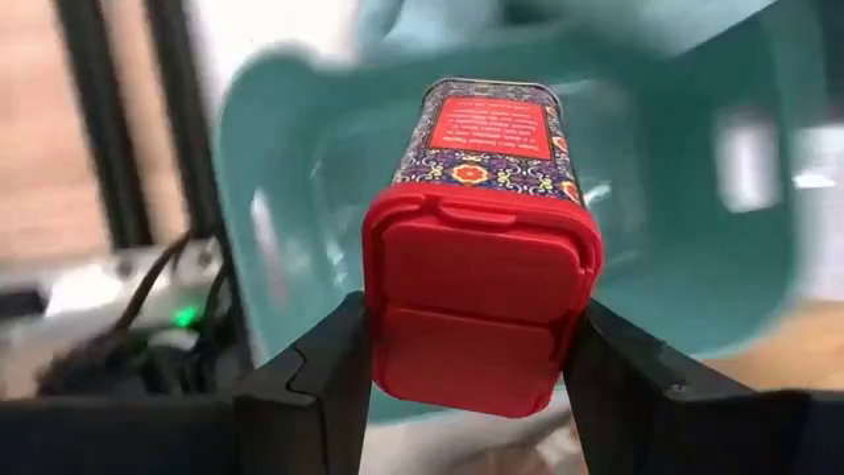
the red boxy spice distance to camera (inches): 3.0
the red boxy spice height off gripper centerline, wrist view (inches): up: 1.2
